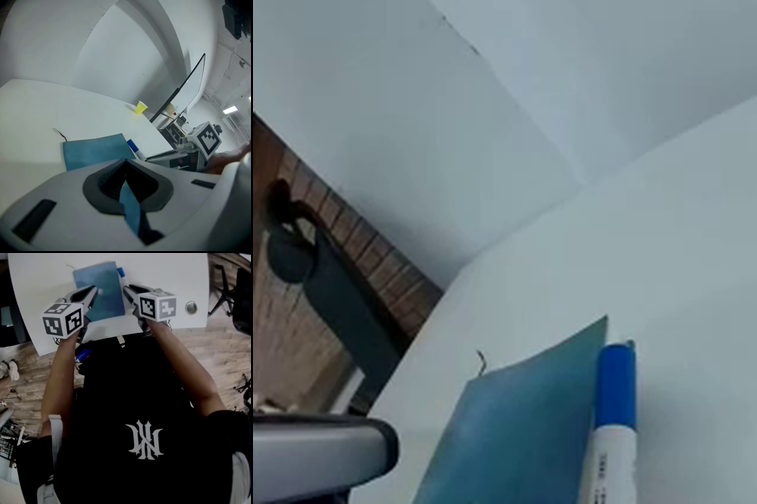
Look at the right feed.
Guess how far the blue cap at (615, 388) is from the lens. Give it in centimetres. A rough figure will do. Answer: 12 centimetres
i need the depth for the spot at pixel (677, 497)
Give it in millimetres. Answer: 92 millimetres
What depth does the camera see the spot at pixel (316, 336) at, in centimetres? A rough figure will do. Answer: 178 centimetres
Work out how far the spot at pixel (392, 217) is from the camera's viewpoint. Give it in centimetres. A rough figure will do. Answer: 69 centimetres
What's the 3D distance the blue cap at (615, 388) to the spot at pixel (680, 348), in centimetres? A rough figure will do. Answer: 5 centimetres
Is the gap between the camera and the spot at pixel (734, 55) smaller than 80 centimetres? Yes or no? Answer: yes
